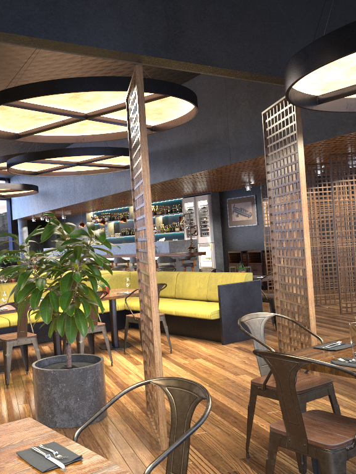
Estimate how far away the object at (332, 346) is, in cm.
326.7
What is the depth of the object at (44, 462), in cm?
183.2
